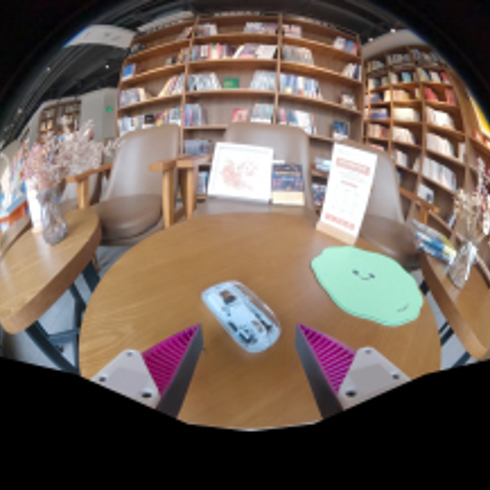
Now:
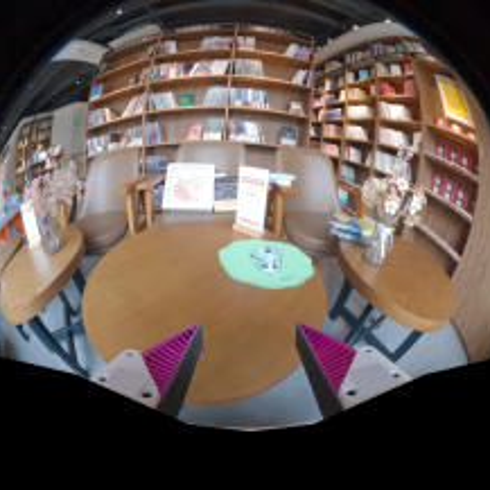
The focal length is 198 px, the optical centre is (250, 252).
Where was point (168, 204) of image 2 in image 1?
[214, 190]
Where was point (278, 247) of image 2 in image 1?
[381, 261]
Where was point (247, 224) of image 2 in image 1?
[336, 225]
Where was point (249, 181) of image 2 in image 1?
[347, 166]
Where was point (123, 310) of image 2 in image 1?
hidden
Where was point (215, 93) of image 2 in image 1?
[263, 78]
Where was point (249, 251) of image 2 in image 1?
[351, 265]
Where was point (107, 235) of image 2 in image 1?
[134, 223]
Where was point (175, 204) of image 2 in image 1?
[222, 190]
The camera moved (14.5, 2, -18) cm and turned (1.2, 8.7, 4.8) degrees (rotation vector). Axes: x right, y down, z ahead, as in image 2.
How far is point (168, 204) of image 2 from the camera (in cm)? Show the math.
Match in image 1: (214, 190)
Lens distortion: too large to triangulate
Estimated depth ≈ 104.7 cm
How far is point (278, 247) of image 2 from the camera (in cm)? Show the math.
Match in image 1: (381, 261)
Lens distortion: too large to triangulate
Estimated depth ≈ 59.4 cm
